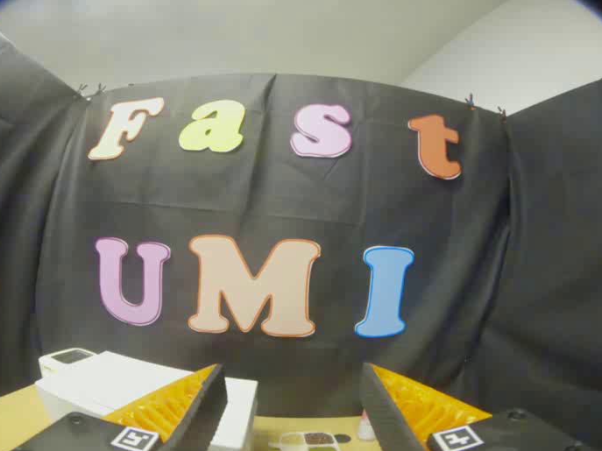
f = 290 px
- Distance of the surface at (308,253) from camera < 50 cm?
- no
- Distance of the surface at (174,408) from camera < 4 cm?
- no
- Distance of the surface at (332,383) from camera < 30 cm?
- no
